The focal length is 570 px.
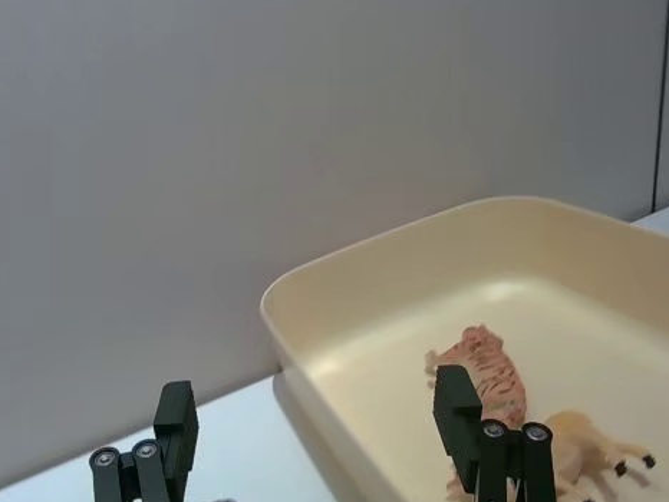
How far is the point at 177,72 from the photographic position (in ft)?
1.120

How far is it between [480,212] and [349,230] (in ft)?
0.373

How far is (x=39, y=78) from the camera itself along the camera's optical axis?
306 mm

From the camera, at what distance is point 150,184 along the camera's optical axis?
35.1cm

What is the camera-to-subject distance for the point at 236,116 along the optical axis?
1.201ft

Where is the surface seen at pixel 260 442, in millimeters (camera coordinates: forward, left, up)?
(374, 50, -130)

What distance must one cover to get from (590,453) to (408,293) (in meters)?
0.192

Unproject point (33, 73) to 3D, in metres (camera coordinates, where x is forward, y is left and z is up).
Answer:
(0.304, 0.167, 0.099)

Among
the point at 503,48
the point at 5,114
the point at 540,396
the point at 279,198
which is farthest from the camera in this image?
the point at 503,48

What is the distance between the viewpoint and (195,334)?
39.3 cm

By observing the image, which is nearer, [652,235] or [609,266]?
[652,235]

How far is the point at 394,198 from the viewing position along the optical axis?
0.443 m

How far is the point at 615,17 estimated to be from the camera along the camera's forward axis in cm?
50.0

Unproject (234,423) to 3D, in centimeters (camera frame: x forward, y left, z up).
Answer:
(39.3, 7.1, -12.3)

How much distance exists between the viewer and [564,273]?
44.1cm

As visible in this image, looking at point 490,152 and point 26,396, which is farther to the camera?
point 490,152

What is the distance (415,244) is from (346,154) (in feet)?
0.305

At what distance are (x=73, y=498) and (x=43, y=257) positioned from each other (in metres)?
0.154

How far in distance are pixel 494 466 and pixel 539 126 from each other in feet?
1.312

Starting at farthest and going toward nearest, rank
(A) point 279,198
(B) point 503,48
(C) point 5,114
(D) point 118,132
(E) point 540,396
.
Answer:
(B) point 503,48 → (A) point 279,198 → (E) point 540,396 → (D) point 118,132 → (C) point 5,114

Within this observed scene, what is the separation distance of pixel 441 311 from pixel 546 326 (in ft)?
0.256

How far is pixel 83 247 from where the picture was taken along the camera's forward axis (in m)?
0.341

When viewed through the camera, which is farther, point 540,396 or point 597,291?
point 597,291
